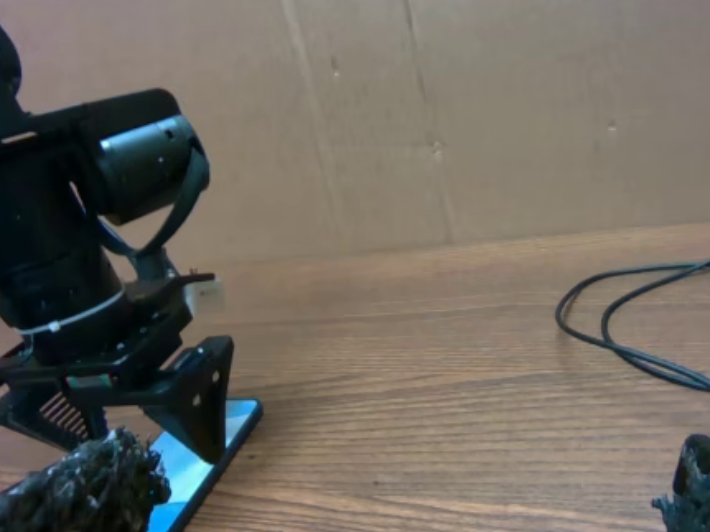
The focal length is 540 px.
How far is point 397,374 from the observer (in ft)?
1.42

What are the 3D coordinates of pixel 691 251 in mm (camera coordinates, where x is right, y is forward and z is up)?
(322, 476, 14)

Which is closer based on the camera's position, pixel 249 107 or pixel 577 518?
pixel 577 518

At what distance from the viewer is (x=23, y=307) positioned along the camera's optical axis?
0.30 m

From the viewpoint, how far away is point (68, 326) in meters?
0.30

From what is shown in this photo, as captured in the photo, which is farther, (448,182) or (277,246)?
(277,246)

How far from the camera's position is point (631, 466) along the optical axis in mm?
287

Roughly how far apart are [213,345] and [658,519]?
0.873 feet

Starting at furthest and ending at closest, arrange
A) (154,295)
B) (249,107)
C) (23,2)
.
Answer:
1. (23,2)
2. (249,107)
3. (154,295)

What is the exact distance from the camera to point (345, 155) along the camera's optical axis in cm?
65.1

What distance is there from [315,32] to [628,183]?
1.244 ft

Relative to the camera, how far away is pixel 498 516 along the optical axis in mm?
287

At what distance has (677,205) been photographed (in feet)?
1.73

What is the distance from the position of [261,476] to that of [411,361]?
14.6cm

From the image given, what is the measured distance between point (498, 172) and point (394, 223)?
0.477 feet

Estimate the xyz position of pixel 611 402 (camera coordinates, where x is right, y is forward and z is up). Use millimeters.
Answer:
(170, 335, -91)

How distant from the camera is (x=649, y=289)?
1.438ft

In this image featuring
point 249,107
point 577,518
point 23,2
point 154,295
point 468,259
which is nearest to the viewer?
point 577,518

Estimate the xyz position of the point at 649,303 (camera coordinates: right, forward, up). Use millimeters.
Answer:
(246, 420, -32)

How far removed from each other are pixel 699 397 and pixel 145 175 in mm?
361

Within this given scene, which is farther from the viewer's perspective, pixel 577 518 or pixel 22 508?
pixel 577 518

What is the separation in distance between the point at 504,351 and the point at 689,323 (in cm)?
14.3

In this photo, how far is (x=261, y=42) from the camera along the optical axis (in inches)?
24.72
